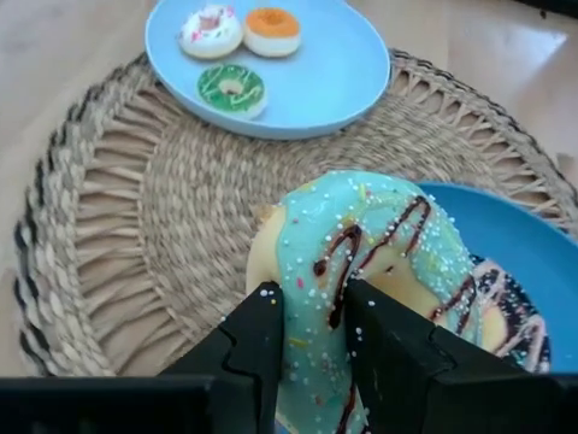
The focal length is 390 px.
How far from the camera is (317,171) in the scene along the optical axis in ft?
0.86

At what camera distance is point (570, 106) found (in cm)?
36.5

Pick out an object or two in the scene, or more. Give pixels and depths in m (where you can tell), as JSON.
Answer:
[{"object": "green donut", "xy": [231, 88], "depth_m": 0.261}, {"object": "teal-iced donut", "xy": [367, 261], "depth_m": 0.104}, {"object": "orange donut", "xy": [270, 29], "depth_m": 0.301}, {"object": "white-pink donut", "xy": [210, 29], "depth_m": 0.289}, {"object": "ring", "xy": [313, 316]}]

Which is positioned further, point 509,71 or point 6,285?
point 509,71

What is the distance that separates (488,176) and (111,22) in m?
0.32

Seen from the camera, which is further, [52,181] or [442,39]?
[442,39]

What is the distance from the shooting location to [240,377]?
2.19 inches

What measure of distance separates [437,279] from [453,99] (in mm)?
266

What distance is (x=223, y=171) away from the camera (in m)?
0.25

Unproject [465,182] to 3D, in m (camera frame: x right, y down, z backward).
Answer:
(0.125, -0.024, -0.281)

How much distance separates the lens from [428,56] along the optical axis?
1.215 feet

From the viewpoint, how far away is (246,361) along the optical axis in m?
0.06

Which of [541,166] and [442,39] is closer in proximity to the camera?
[541,166]

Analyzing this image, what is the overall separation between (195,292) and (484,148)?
0.24 meters

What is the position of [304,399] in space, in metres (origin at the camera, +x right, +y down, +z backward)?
(0.004, 0.045, -0.095)

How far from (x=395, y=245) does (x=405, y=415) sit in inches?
1.98

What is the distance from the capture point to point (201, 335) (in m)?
0.19

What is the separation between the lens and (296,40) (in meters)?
0.31
